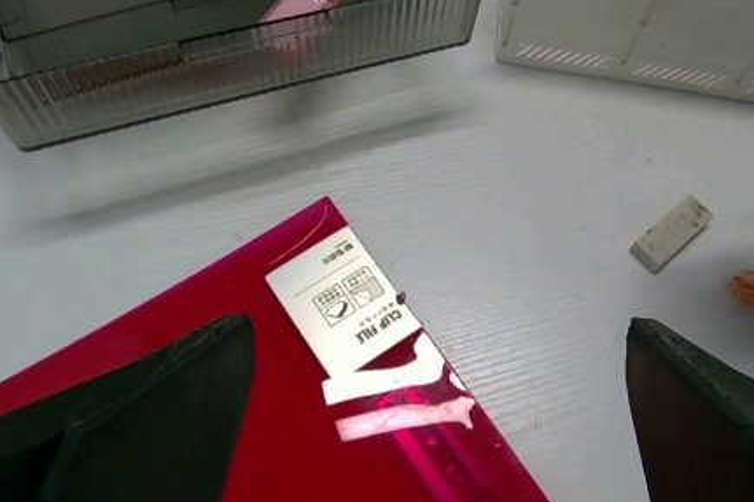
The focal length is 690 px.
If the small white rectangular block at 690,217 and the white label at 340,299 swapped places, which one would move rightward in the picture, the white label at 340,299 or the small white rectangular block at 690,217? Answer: the white label
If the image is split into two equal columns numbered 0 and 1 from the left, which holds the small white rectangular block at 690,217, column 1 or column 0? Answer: column 1
